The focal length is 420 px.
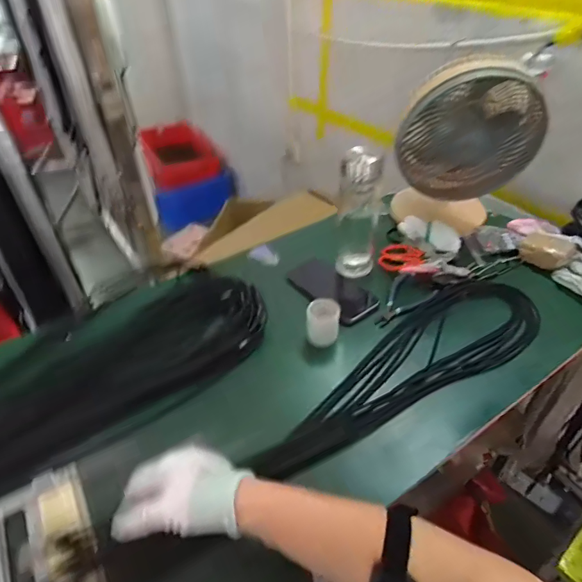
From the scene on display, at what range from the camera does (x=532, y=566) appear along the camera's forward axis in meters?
1.108

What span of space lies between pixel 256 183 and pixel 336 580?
5.802 ft

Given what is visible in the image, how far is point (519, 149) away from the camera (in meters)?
0.654

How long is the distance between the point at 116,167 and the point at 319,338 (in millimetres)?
746

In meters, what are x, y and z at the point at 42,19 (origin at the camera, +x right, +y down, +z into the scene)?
(-0.544, -0.595, 0.922)

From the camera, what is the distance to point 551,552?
109.4 cm

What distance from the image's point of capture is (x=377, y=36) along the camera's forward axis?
1172 millimetres

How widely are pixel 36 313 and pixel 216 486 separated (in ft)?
3.043

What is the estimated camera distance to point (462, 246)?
783mm

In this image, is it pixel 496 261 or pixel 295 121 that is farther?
pixel 295 121

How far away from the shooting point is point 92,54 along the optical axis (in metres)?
0.904

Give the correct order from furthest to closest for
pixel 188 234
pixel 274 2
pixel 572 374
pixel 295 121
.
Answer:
1. pixel 188 234
2. pixel 295 121
3. pixel 274 2
4. pixel 572 374

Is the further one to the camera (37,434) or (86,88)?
(86,88)

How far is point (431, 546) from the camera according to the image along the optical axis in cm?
35.7

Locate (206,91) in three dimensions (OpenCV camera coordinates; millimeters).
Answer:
(-394, -931, 1968)

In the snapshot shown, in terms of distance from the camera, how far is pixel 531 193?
1081 millimetres

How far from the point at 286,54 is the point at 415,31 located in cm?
55.8

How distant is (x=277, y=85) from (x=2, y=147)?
3.542 ft

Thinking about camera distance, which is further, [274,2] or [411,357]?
[274,2]

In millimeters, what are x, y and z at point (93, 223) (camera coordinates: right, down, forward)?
(-836, -286, 1778)

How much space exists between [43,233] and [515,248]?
924mm

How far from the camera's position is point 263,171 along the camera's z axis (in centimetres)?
188.9

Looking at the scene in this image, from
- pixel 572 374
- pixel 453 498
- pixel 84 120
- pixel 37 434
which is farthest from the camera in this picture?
pixel 84 120
